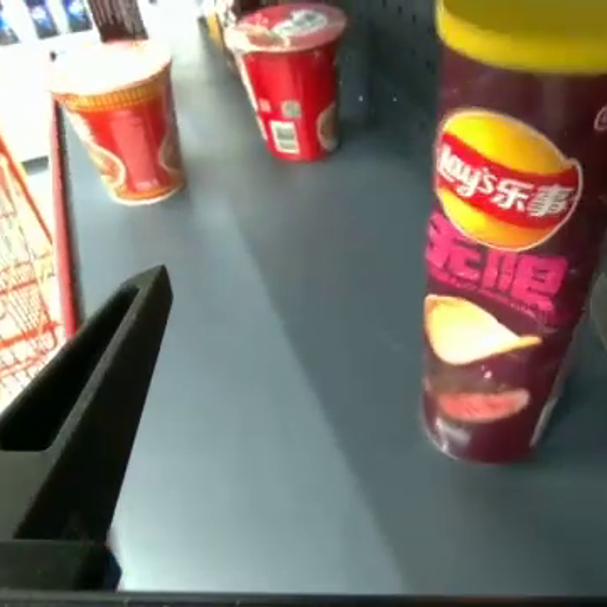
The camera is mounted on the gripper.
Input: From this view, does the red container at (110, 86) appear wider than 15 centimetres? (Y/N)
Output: N
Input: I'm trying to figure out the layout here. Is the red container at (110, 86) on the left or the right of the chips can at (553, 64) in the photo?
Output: left
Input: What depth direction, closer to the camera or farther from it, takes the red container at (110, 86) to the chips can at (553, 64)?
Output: closer
